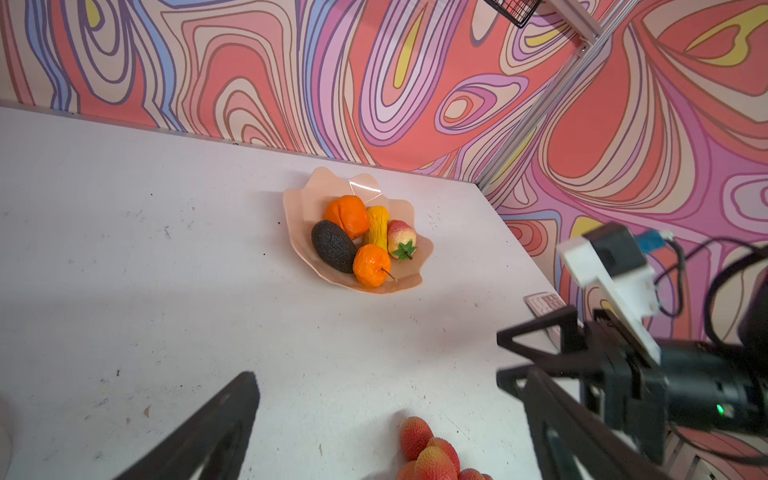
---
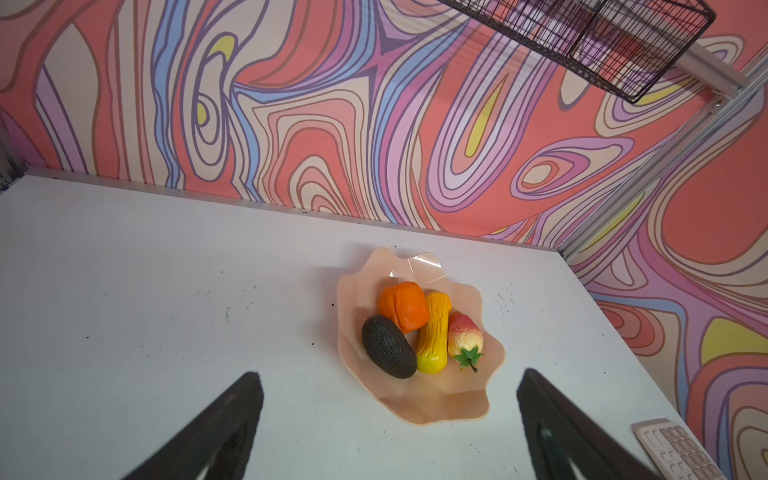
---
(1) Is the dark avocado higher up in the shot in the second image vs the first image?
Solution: no
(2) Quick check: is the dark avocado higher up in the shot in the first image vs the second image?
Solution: yes
